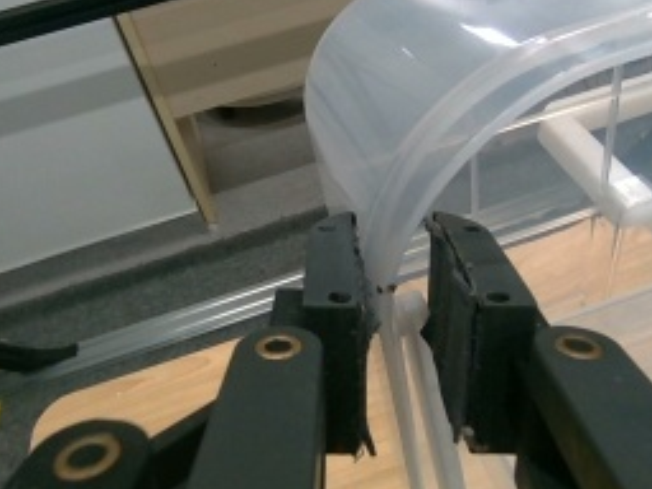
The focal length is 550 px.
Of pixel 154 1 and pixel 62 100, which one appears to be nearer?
pixel 154 1

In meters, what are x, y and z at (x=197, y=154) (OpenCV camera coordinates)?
(-0.357, -0.252, 1.539)

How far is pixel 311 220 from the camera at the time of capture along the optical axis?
1.455 m

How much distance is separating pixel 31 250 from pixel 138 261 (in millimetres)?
255

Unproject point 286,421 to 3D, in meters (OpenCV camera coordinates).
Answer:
(-0.004, 0.019, 0.061)

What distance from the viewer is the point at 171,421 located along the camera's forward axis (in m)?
0.384

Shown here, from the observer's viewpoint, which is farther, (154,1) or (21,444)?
(21,444)

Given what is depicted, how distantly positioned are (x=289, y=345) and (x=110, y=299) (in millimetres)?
1402

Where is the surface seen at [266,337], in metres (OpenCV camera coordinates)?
(-0.008, 0.013, 0.077)

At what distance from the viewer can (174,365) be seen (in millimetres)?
418

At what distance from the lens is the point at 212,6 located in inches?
46.05

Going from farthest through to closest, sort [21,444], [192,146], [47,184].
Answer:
1. [192,146]
2. [47,184]
3. [21,444]

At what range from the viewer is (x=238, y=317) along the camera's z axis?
1.263 metres

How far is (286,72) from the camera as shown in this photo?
130.3 centimetres

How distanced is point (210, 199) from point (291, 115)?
524 mm

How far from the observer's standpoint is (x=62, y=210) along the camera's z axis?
4.393 ft

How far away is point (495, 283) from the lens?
0.277ft

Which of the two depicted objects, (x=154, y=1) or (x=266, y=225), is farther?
(x=266, y=225)

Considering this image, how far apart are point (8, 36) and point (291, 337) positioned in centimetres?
91.1

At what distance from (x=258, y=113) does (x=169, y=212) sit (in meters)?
0.629

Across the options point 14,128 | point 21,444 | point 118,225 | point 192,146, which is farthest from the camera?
point 192,146

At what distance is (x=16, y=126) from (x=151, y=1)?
55.0 cm

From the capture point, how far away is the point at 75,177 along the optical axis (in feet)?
4.250
